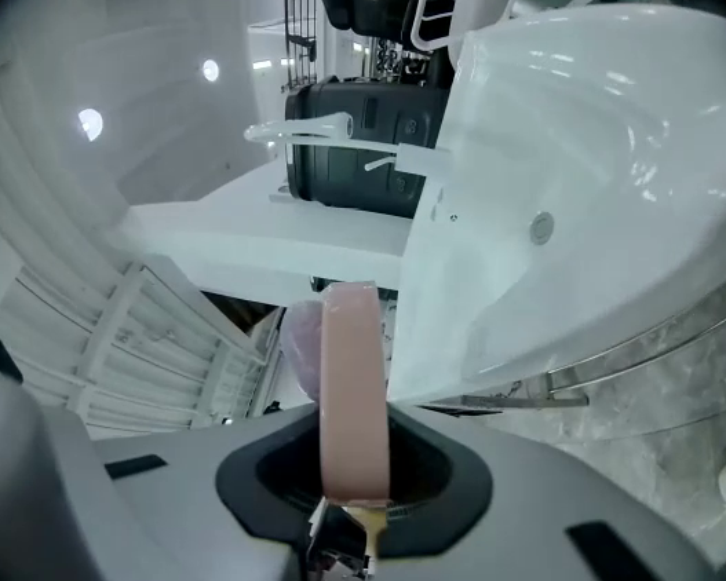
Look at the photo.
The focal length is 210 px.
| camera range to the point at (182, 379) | 2.0 m |
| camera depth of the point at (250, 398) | 3.5 m |
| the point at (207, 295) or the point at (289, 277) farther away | the point at (207, 295) |
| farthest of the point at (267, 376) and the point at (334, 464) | the point at (267, 376) |
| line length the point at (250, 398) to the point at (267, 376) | 0.6 m |
